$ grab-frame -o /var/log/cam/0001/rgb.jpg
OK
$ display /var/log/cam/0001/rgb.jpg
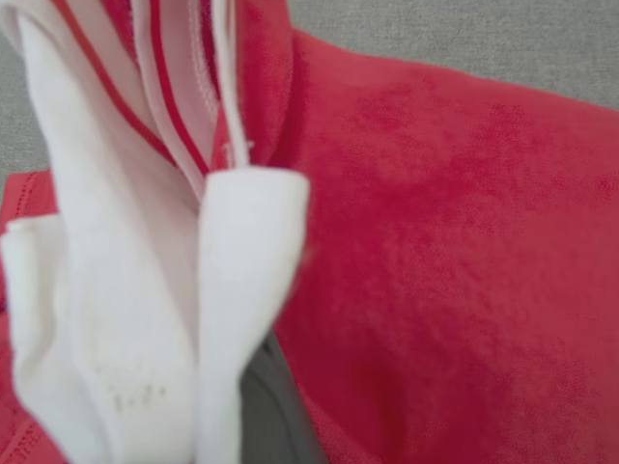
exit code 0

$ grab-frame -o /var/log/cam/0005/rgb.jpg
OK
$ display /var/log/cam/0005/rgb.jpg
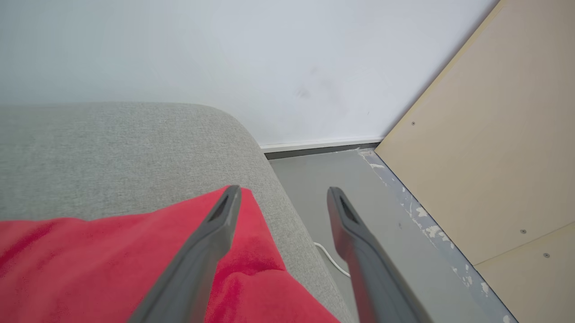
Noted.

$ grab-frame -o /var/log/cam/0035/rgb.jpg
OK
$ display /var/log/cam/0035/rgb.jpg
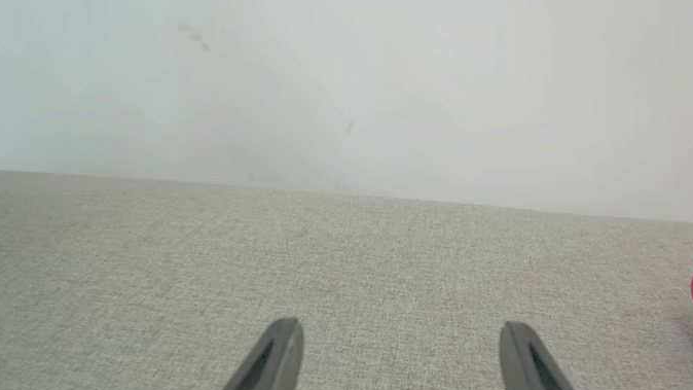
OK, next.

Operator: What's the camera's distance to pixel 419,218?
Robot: The camera is 322 mm from pixel 419,218.
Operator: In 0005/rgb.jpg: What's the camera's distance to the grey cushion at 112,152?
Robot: 238 mm or so.
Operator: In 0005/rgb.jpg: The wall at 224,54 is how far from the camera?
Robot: About 439 mm.
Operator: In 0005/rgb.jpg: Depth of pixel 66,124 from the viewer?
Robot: Roughly 243 mm from the viewpoint.
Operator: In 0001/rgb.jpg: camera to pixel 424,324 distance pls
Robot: Approximately 156 mm.
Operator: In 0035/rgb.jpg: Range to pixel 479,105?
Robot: That's 534 mm.
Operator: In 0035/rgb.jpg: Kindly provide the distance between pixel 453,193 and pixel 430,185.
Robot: I get 27 mm.
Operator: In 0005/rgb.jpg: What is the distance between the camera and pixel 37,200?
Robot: Depth: 180 mm.
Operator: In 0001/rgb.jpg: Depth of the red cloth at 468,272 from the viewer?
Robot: Approximately 159 mm.
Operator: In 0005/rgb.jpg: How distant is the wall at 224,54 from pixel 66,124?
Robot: Looks like 290 mm.
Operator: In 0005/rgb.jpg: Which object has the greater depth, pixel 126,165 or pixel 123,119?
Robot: The farther one is pixel 123,119.
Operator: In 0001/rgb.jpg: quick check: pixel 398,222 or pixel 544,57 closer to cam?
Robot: Pixel 398,222 is nearer the lens.
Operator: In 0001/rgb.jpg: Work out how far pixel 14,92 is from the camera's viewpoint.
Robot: 215 mm or so.
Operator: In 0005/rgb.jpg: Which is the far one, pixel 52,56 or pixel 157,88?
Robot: Pixel 157,88, by depth.
